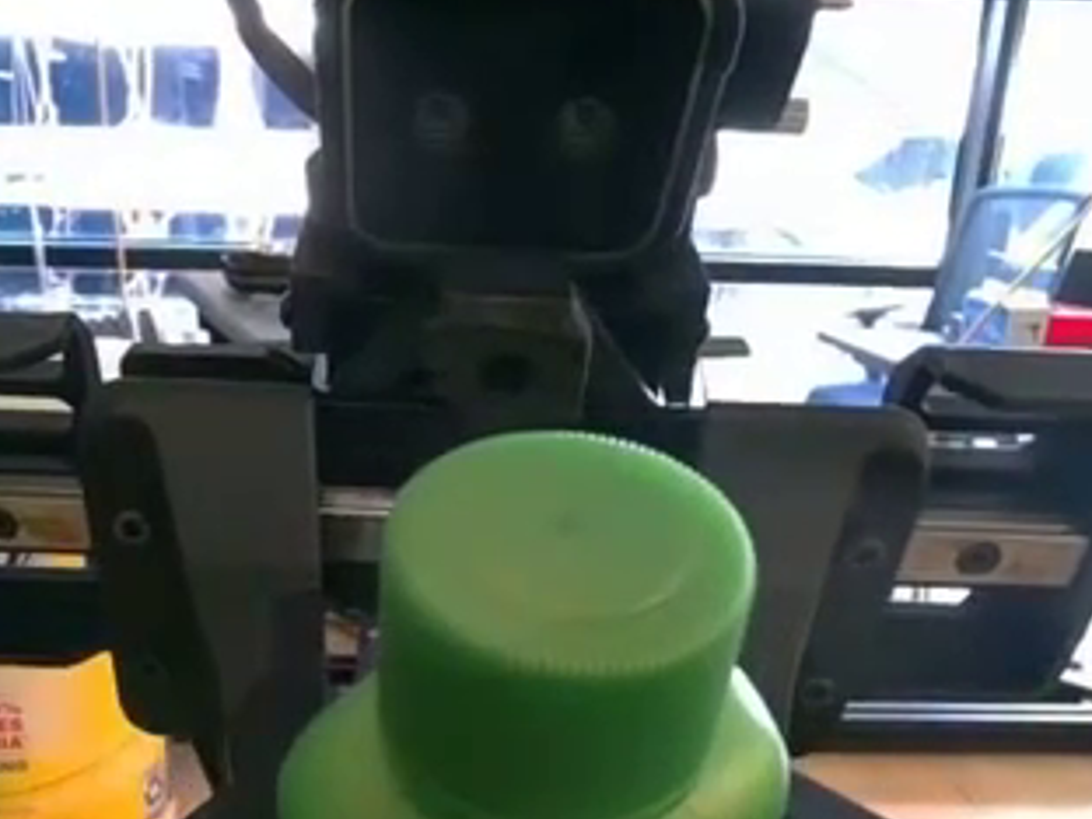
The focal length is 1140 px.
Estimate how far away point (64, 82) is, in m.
3.24
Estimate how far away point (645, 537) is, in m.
0.07
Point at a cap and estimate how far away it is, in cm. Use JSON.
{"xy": [565, 544], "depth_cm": 7.2}
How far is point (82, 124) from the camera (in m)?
3.27
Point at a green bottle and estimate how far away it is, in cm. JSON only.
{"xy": [533, 792], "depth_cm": 7.0}
